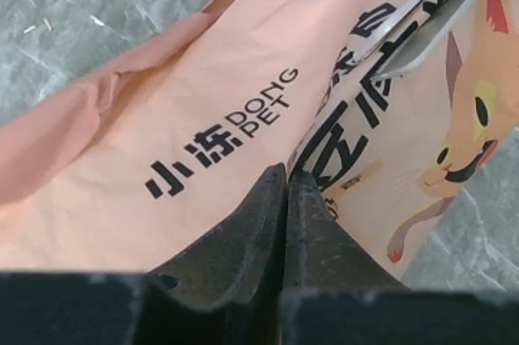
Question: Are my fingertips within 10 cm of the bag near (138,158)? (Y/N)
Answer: Y

